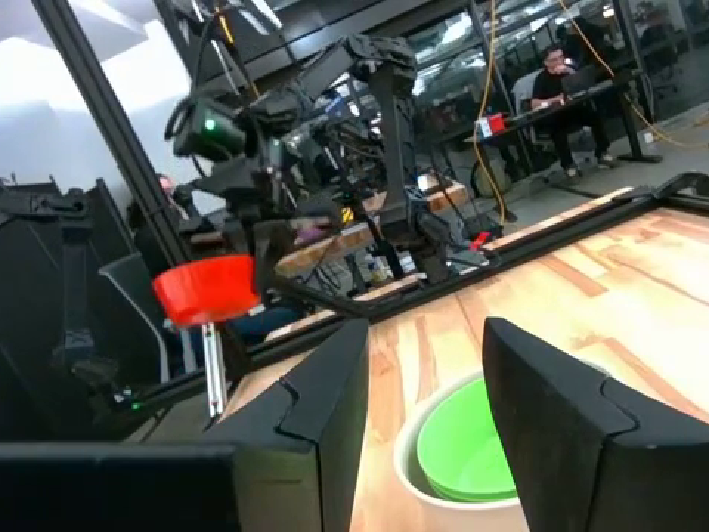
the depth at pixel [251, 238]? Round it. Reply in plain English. Measured from the camera, pixel [251, 238] is 55 centimetres away.
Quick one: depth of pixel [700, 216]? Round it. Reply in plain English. Pixel [700, 216] is at a depth of 61 centimetres.
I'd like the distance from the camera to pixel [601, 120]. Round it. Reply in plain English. The distance between the camera and pixel [601, 120] comes out to 391 centimetres.
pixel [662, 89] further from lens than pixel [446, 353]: Yes.
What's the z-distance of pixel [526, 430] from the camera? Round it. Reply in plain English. Along the camera's viewing axis, pixel [526, 430] is 8 centimetres out.
